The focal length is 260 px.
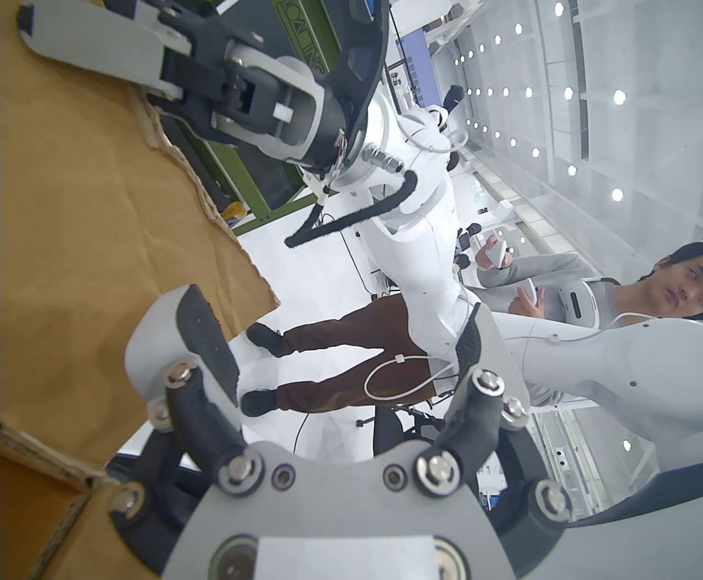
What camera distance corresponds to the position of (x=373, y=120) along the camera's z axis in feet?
0.579

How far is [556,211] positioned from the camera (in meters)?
4.906

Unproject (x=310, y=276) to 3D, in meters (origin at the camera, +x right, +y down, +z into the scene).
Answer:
(-0.235, -0.119, 1.954)

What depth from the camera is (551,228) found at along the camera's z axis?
16.334ft

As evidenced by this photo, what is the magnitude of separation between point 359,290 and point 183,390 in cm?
266.5

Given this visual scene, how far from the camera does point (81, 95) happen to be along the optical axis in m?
0.090

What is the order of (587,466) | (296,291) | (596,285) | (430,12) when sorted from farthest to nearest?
(430,12), (587,466), (296,291), (596,285)

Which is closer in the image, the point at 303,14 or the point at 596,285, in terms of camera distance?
the point at 303,14

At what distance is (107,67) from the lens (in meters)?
0.088

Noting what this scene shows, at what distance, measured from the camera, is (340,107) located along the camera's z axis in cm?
16.3

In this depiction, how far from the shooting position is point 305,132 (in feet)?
0.462

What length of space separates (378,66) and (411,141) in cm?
7.1

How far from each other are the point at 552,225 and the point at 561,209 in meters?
0.327

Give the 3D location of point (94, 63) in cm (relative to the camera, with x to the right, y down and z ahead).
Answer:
(-9.2, -8.5, 8.6)

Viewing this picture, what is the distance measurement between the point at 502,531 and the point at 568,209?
6.346m

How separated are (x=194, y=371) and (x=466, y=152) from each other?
7.716 m

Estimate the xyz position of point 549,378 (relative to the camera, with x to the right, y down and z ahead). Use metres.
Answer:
(0.277, 0.115, 0.338)

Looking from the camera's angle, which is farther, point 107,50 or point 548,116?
point 548,116

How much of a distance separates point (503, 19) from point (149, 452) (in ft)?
23.975

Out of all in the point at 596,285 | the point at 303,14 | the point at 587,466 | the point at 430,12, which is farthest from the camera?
the point at 430,12

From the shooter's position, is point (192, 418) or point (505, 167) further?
point (505, 167)

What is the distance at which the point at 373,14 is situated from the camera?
0.135m

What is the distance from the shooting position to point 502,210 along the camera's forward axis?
18.588ft
